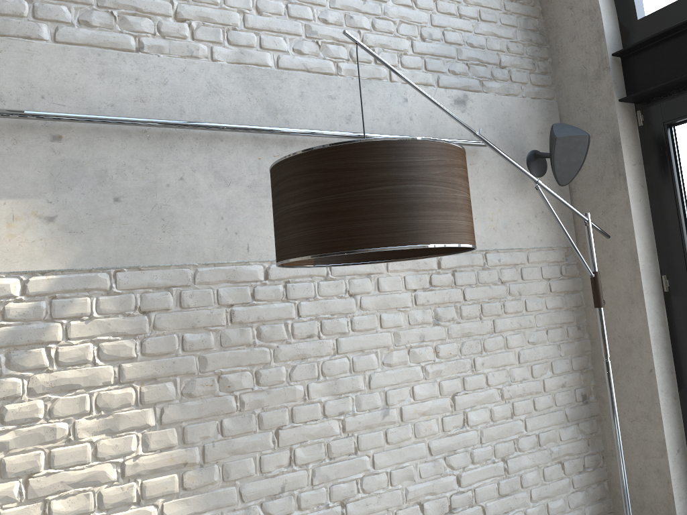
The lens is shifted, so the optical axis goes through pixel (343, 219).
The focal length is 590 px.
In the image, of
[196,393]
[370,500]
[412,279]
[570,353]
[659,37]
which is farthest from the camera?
[570,353]

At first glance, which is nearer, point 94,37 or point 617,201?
point 94,37

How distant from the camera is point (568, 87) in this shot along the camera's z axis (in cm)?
313

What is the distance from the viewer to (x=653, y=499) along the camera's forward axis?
2726 millimetres

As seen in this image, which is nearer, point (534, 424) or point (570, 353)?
point (534, 424)

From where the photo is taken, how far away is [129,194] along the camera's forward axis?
2.07 m

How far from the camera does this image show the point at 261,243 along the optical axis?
7.47ft

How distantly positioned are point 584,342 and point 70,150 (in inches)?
99.0

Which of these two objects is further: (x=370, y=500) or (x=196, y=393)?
(x=370, y=500)

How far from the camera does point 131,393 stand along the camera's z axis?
1.98 m

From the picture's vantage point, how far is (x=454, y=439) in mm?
2548

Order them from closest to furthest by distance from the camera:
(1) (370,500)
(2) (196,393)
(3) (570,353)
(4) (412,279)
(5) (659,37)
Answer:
1. (2) (196,393)
2. (1) (370,500)
3. (4) (412,279)
4. (5) (659,37)
5. (3) (570,353)

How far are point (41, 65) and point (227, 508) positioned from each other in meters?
1.65

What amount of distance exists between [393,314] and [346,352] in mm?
276

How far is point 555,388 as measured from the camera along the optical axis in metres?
2.86

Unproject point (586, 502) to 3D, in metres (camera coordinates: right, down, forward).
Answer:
(1.16, 1.36, 2.84)

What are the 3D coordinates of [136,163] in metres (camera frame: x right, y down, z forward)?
(-0.73, -0.20, 2.10)

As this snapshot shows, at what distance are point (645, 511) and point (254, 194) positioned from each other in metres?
2.33

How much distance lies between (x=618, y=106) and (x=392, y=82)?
1133 millimetres

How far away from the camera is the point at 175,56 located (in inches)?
88.0

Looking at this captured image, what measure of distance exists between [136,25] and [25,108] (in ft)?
1.64

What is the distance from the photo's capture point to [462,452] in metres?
2.56

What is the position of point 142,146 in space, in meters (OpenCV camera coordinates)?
(-0.72, -0.26, 2.12)
